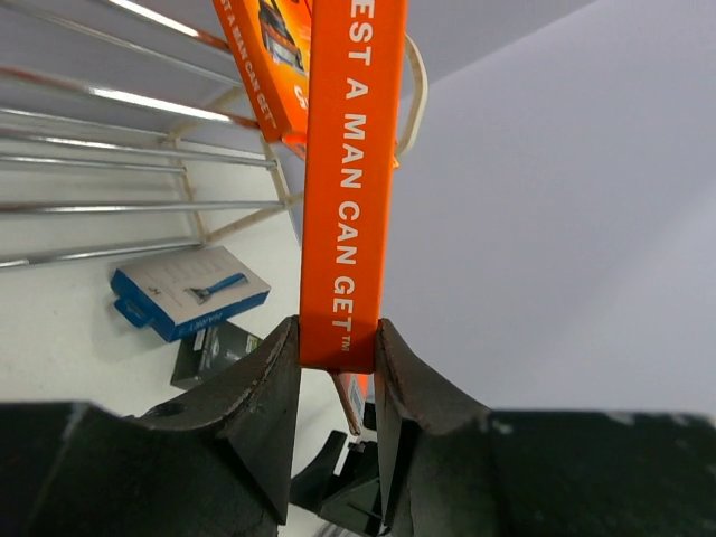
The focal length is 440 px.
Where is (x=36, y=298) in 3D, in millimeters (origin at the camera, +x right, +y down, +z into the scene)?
(-351, 27, 478)

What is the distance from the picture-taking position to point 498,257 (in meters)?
0.827

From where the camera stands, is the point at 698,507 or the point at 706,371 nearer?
the point at 698,507

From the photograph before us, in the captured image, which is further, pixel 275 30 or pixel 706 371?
pixel 706 371

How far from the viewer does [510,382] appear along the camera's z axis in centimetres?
84.6

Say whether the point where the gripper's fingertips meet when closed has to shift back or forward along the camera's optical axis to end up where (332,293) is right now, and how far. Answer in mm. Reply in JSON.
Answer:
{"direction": "back", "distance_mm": 19}

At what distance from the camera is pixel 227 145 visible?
81.0 cm

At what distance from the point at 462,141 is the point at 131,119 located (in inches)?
22.02

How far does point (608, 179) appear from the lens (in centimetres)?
73.3

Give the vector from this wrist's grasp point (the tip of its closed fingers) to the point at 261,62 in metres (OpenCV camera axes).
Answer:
(-0.057, -0.155, 0.137)

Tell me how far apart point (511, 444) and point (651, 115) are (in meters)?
0.852

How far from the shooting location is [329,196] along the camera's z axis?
125mm

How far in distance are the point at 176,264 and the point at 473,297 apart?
542mm

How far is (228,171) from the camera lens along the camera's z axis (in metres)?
0.817

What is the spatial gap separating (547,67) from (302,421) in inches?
29.79

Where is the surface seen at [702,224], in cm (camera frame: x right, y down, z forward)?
(54.6, -7.7, 68.5)

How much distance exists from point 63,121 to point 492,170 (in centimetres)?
67.2

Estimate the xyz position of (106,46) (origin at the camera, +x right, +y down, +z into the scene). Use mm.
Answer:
(-251, -229, 438)

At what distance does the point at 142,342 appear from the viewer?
57.2 centimetres

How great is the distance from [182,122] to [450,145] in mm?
476

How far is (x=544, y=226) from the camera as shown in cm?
78.5

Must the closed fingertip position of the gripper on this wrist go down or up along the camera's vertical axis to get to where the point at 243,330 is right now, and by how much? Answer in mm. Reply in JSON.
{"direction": "down", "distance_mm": 69}

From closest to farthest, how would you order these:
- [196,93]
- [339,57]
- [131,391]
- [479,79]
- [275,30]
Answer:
[339,57] → [275,30] → [131,391] → [196,93] → [479,79]

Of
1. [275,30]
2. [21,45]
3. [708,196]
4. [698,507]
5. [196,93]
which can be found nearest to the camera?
[698,507]

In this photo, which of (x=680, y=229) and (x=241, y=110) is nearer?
(x=241, y=110)

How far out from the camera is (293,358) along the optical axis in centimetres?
11.3

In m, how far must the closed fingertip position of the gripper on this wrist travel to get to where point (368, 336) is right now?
0.019
